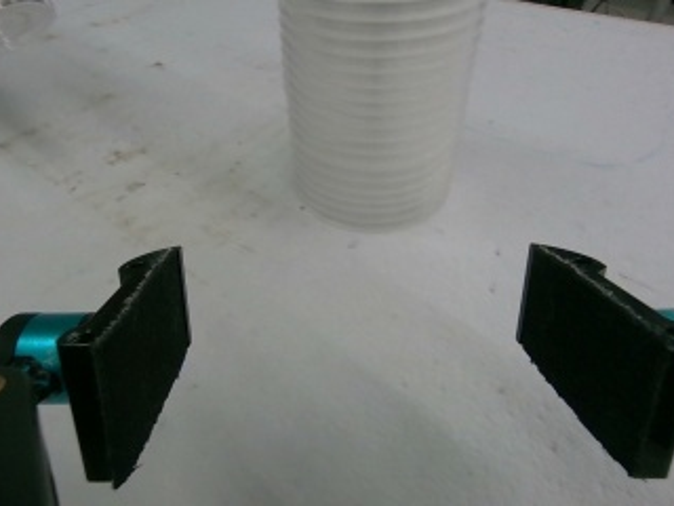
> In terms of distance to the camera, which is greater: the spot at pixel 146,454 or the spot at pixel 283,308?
The spot at pixel 283,308
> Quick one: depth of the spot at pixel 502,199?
20.3 cm
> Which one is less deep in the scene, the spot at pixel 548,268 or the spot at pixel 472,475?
The spot at pixel 548,268
